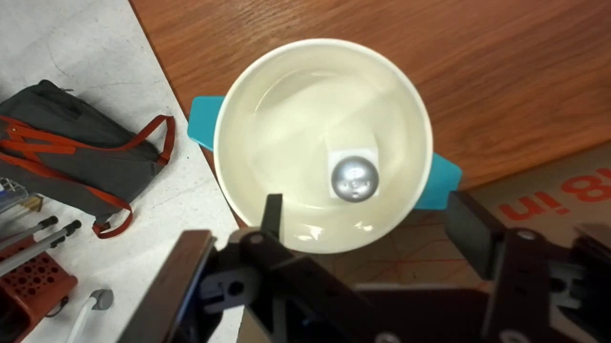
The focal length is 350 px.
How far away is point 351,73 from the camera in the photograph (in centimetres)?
23.1

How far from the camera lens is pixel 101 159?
914 mm

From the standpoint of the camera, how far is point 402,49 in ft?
0.79

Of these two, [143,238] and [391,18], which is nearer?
[391,18]

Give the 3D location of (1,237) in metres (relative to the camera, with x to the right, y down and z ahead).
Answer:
(-1.012, 0.215, 1.160)

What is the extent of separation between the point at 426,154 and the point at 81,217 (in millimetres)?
1256

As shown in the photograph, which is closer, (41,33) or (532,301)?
(532,301)

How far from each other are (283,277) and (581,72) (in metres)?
0.25

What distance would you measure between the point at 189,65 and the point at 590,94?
0.28m

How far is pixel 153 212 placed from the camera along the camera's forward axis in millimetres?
1107

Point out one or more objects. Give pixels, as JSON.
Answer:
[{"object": "salt cellar", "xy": [355, 179]}]

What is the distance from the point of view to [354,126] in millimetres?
255

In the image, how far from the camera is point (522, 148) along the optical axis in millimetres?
247

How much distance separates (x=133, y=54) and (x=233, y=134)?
948 millimetres

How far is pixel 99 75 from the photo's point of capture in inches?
40.34

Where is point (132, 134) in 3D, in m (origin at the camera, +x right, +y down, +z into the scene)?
(-0.482, -0.107, 0.970)

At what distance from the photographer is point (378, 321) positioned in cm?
7.4

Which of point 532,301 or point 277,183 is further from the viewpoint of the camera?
point 277,183
